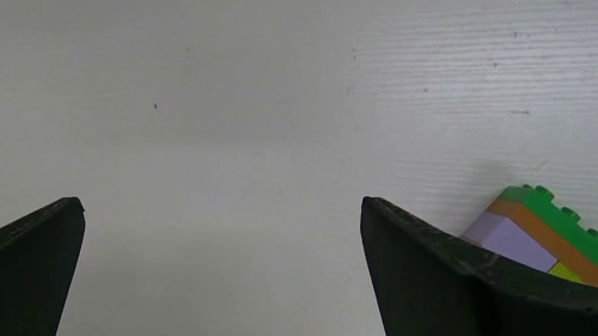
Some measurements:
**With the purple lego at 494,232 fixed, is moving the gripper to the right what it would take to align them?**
yes

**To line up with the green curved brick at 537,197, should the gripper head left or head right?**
right

